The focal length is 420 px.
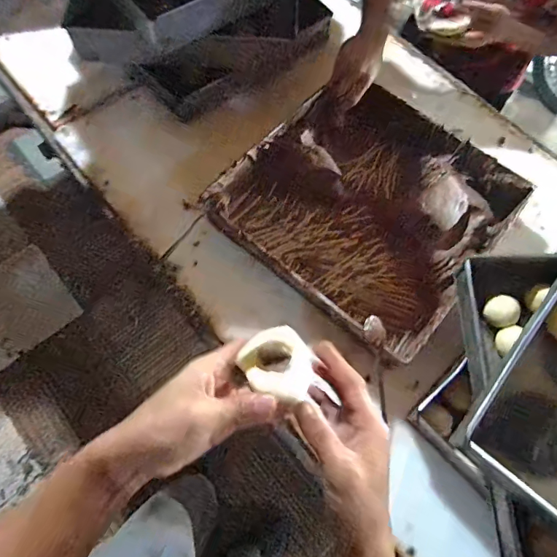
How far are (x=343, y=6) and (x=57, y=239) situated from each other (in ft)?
4.560

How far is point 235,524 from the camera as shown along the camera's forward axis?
1.342m

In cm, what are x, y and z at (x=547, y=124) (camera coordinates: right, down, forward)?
(129.3, -74.2, 202.7)

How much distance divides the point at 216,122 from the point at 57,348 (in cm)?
117.9

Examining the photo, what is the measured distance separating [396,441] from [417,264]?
283mm

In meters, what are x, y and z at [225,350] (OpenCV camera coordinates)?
(-0.048, 0.066, 0.384)

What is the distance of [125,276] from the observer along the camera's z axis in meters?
1.699

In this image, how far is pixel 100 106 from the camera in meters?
0.829

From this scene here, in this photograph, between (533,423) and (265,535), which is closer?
(533,423)

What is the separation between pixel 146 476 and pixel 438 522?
0.455 metres

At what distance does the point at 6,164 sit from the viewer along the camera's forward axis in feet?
6.392

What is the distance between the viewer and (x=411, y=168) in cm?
78.8

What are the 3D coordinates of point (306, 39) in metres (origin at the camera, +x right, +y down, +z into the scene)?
(0.057, -0.487, 0.860)

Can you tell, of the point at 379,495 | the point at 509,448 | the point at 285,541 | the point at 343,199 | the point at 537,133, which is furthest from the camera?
the point at 537,133

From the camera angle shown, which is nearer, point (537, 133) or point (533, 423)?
point (533, 423)

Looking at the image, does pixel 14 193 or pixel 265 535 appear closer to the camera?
pixel 265 535

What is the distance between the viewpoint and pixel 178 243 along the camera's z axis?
70.7 centimetres

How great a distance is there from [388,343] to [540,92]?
77.12 inches

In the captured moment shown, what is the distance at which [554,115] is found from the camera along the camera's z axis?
198.3 centimetres

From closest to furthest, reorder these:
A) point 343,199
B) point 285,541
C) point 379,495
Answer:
point 379,495, point 343,199, point 285,541

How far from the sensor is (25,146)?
1.877 m

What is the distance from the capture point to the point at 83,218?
1.728m

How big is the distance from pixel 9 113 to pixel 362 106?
185.2 cm
